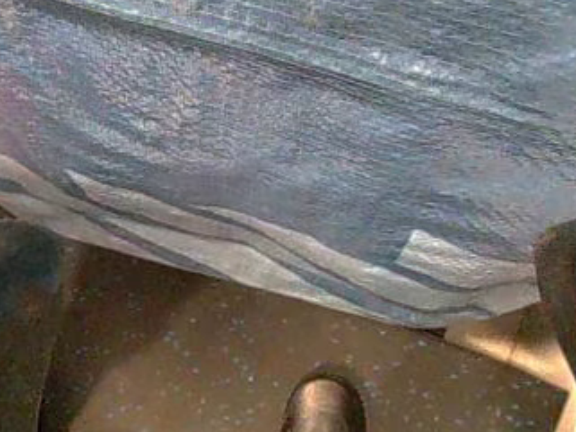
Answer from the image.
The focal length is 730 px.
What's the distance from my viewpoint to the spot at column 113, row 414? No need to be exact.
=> Roughly 65 centimeters from the viewpoint.
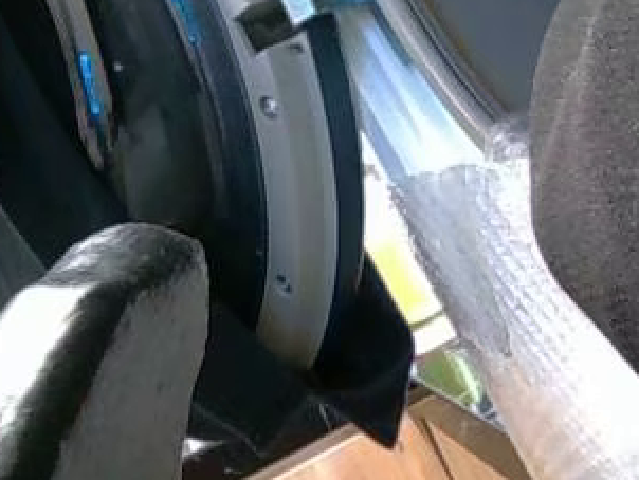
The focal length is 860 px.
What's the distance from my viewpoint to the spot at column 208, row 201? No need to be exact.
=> Roughly 42 centimeters from the viewpoint.
